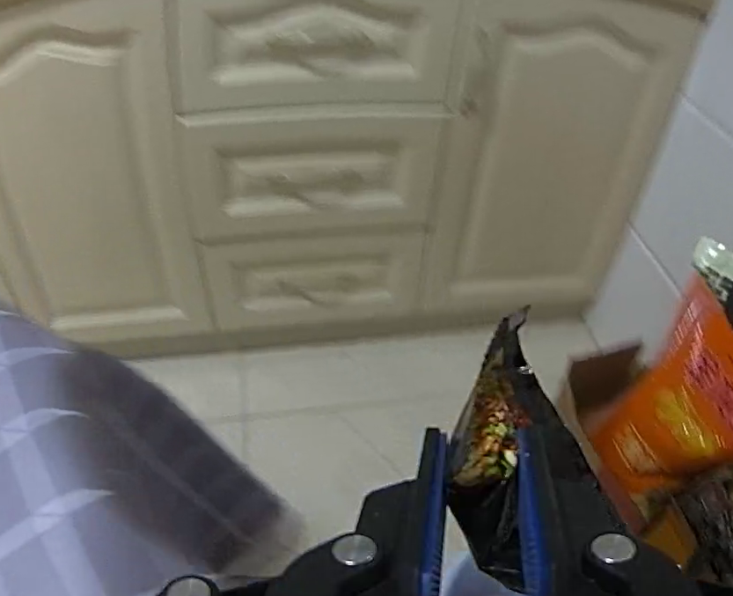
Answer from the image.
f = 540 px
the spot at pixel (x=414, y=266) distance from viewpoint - 1012 mm
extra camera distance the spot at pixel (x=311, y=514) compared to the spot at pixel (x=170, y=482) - 581 mm
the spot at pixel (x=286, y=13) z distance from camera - 658 mm
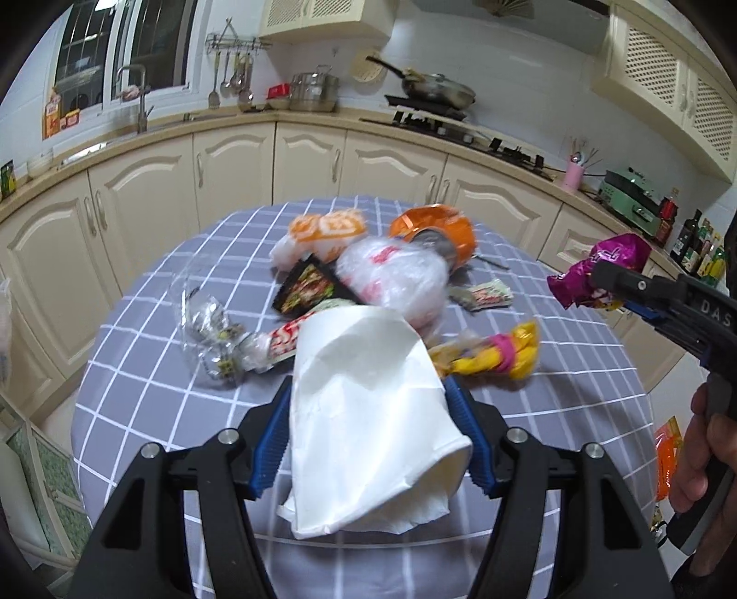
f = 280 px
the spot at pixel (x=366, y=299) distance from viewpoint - 204 mm
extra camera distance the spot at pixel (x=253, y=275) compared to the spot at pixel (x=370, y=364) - 146 mm
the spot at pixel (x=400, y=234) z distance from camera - 311 mm
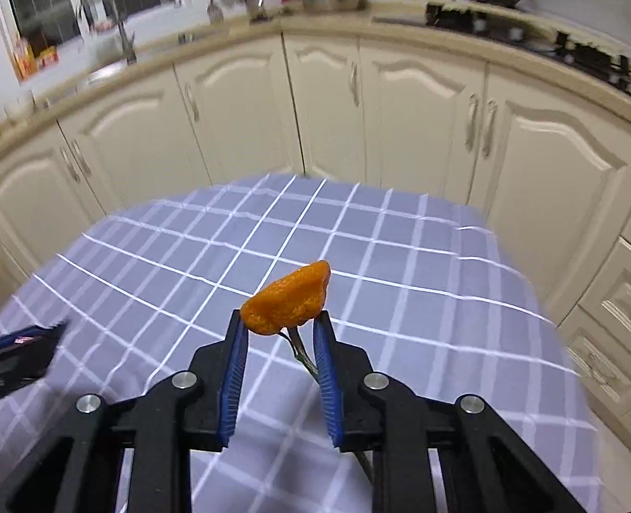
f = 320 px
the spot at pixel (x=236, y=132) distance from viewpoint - 1146 mm
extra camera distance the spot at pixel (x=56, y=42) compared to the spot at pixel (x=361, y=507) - 779 mm
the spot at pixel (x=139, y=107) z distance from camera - 861 mm
